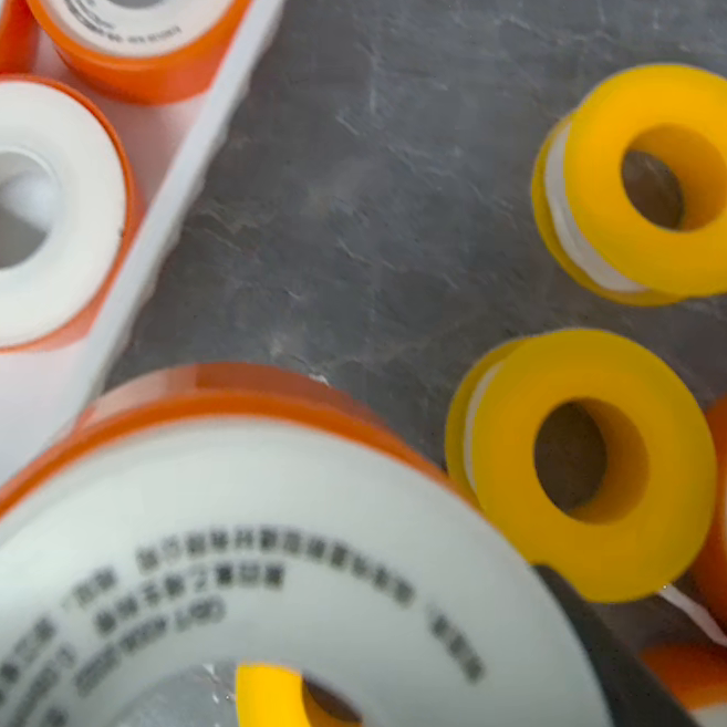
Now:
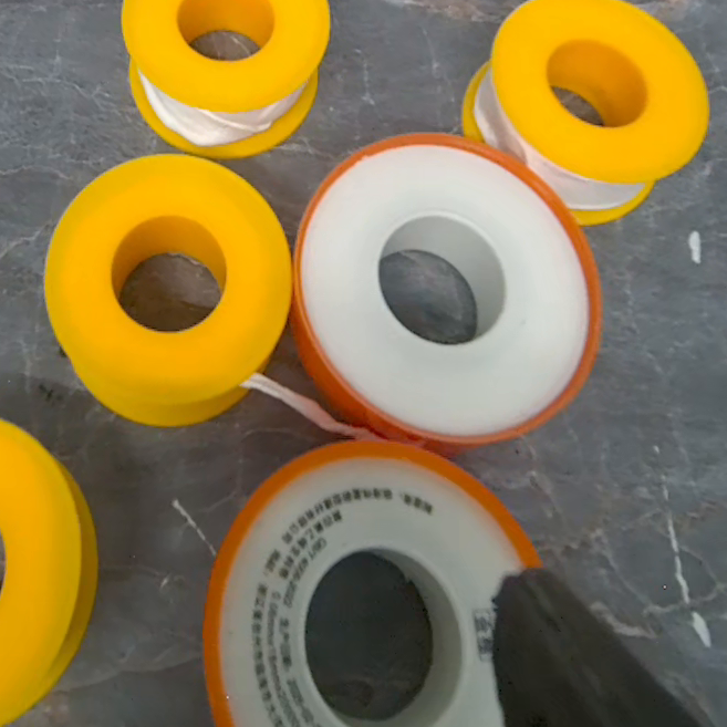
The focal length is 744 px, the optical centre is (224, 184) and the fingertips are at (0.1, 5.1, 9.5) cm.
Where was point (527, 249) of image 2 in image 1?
out of view
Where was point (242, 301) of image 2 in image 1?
[663, 508]
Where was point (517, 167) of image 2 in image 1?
out of view
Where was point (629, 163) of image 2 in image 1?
out of view
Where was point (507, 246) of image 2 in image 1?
out of view
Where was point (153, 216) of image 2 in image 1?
[578, 395]
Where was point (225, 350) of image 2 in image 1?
[640, 557]
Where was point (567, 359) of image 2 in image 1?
out of view
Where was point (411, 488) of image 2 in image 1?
out of view
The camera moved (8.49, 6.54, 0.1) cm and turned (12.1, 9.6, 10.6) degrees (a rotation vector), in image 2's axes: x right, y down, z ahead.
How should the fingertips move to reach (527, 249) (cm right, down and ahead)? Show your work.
Match in image 1: out of view, so can't triangulate
Estimated depth ≈ 18.1 cm
Right of the camera = (x - centre x) × depth / focal length = (527 - 224) × 18.1 / 744 = 7.4 cm
Down from the camera = (y - centre y) × depth / focal length = (249 - 184) × 18.1 / 744 = 1.6 cm
Offset = (right, down, depth) - fingertips = (7.4, 1.6, 18.1) - (0.1, 5.1, 9.5) = (7.3, -3.5, 8.6) cm
Is that point where the fingertips would close? no
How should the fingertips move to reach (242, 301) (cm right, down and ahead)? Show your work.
Match in image 1: (663, 508)
Lens distortion: small
Without the rotation = (663, 508) rotated by (-12.1, -9.6, -10.6) degrees = (610, 594)
Parallax in x = 610 - 242 = 368 px
Pixels from centre = 610 - 224 = 386 px
Depth = (focal length × move right - pixels from centre × move ahead) / parallax = (744 × 8.49 - 386 × 0.1) / 368 = (6316.56 - 38.6) / 368 = 6277.96 / 368 = 17.1 cm
Right of the camera ≈ 0.4 cm
Down from the camera ≈ 2.5 cm
Offset = (right, down, depth) - fingertips = (0.4, 2.5, 17.1) - (0.1, 5.1, 9.5) = (0.3, -2.6, 7.6) cm
Is that point where the fingertips would close? no
